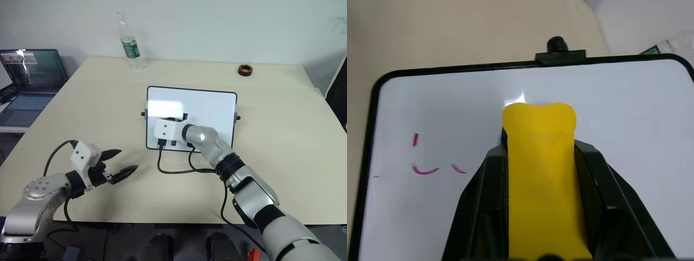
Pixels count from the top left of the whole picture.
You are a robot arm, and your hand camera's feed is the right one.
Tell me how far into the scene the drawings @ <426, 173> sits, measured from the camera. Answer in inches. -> about 3.9 in
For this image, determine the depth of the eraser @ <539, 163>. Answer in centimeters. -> about 8.4 cm
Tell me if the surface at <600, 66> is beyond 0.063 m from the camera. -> yes
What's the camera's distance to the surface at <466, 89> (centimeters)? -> about 11.2 cm
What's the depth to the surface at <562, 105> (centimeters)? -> about 9.7 cm
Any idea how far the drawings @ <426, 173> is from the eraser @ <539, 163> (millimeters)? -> about 53 mm
